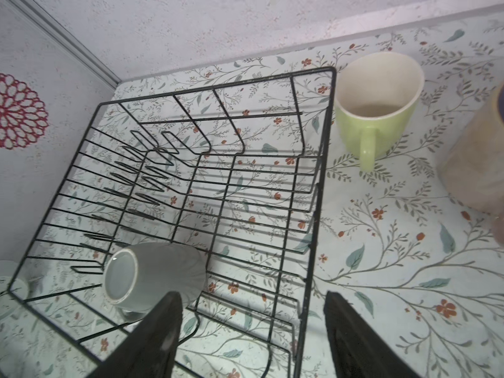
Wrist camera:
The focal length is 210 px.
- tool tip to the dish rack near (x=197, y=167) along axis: 29.5 centimeters.
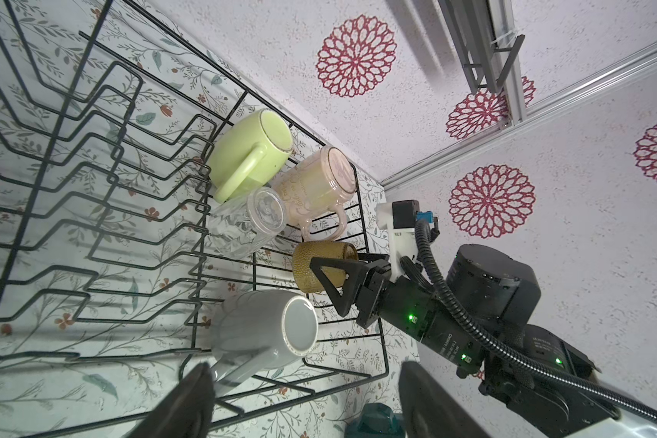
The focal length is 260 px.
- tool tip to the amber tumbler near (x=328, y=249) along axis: 25.4 centimeters.
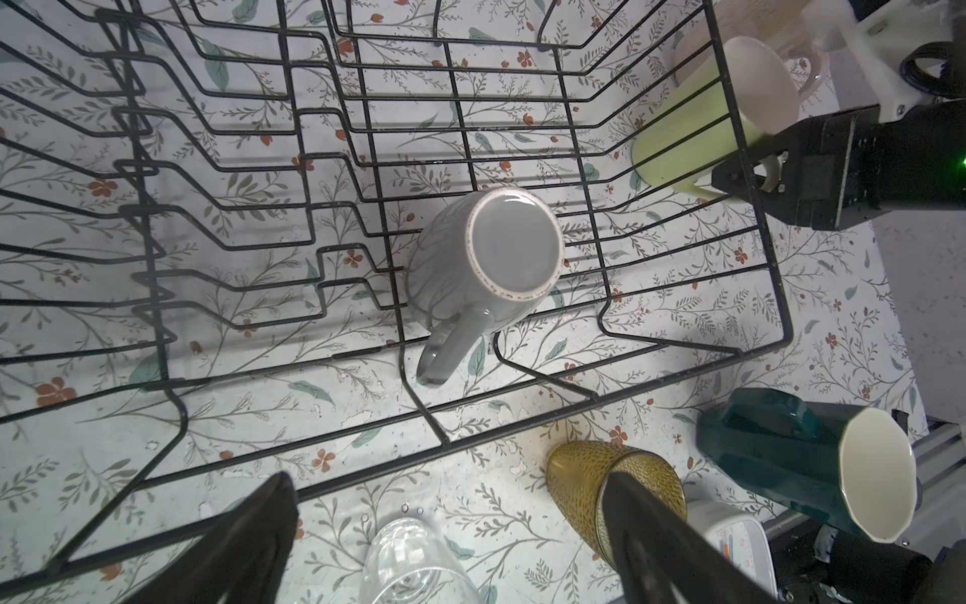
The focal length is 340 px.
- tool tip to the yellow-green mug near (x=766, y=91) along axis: 26.1 centimeters.
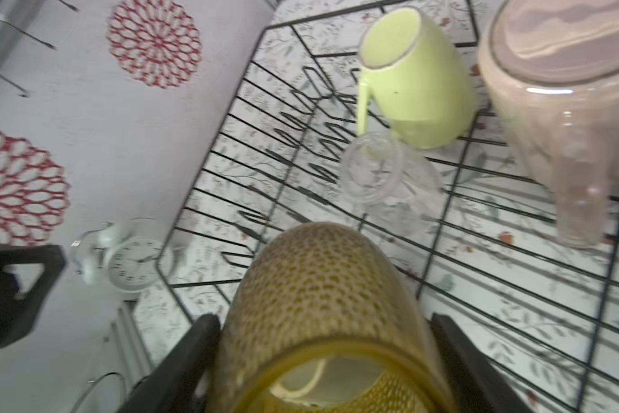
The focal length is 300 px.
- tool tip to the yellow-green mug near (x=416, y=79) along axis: 17.2 centimeters.
